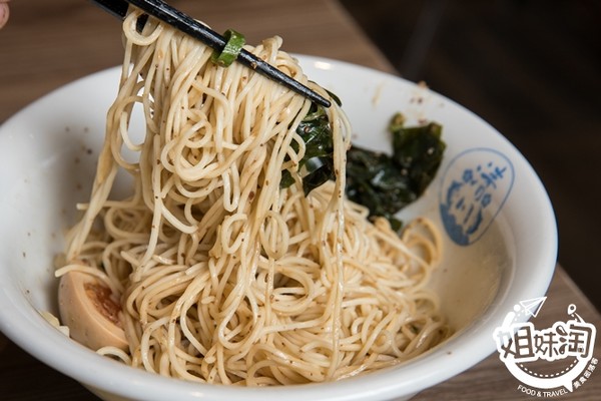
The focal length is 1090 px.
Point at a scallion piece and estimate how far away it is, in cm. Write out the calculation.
Position in the image: (229, 48)
Opposite edges: (219, 65), (239, 33)
Span in pixels = √((239 − 219)² + (65 − 33)²) = 38 px
Physical span ≈ 1.2 cm
Depth = focal length × physical span / span in pixels = 1090 × 1.2 / 38 = 34.4 cm
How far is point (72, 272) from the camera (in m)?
0.390
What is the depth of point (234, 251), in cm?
37.0
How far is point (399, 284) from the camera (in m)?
0.423
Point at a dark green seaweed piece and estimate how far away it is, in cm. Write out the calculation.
Position in the image: (395, 169)
Opposite edges: (358, 203), (441, 126)
Span in pixels = √((441 − 358)² + (203 − 126)²) = 113 px
Physical span ≈ 4.7 cm
Depth = focal length × physical span / span in pixels = 1090 × 4.7 / 113 = 45.3 cm
